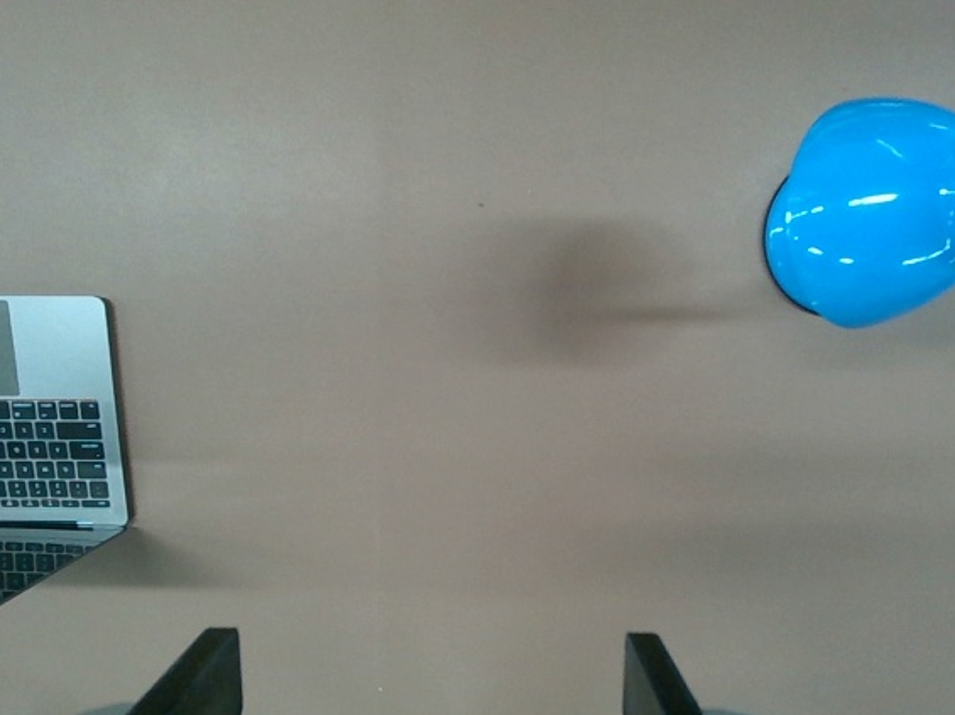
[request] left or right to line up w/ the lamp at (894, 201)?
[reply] Right
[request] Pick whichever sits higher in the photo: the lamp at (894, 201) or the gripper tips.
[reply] The lamp at (894, 201)
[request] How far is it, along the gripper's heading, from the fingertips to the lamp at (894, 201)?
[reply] About 15.6 cm
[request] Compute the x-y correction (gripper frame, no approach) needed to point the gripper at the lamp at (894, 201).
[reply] Right: 20.7 cm, then up: 13.9 cm
